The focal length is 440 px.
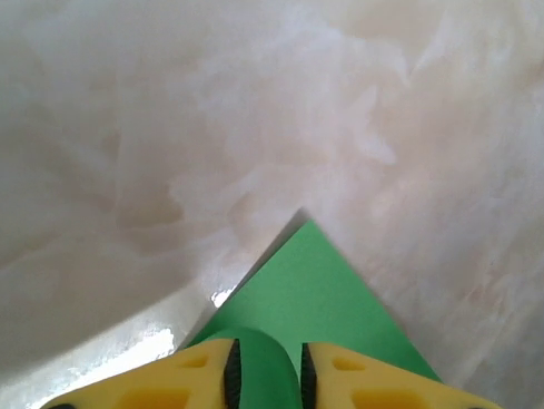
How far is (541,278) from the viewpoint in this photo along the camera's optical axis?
0.20m

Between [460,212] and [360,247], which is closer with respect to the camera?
[360,247]

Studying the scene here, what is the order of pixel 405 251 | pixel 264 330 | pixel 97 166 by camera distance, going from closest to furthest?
pixel 97 166 → pixel 264 330 → pixel 405 251

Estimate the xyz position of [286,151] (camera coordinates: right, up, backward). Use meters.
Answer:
(0.004, 0.014, -0.115)

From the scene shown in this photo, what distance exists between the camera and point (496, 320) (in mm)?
191

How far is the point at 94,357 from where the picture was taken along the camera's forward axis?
0.329ft

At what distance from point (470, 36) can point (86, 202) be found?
0.13 m

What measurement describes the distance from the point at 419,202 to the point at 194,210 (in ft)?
0.26

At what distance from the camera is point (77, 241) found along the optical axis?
0.305 feet

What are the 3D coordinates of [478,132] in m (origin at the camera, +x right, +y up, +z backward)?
(0.074, 0.026, -0.155)

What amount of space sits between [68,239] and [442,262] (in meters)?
0.13

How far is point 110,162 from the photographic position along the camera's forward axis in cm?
9.3

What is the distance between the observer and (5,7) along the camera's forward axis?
0.253 feet

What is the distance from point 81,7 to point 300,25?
51mm

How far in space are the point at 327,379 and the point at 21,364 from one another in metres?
0.07

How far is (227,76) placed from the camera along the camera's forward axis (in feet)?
0.34

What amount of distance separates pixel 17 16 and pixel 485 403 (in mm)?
102

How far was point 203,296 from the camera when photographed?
112 millimetres

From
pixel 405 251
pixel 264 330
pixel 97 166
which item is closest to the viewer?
pixel 97 166

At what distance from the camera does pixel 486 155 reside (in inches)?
6.33

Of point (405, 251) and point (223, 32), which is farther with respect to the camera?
point (405, 251)

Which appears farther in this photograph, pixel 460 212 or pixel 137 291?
pixel 460 212

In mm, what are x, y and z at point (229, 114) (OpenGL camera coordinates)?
(-10, 22, -104)
